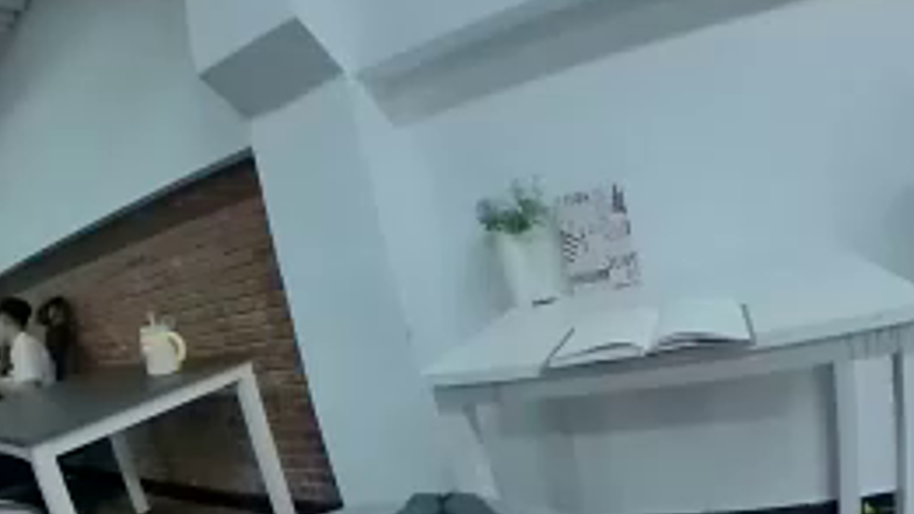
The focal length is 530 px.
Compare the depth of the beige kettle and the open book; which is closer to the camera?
open book
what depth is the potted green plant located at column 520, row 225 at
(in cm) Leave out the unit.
130.8
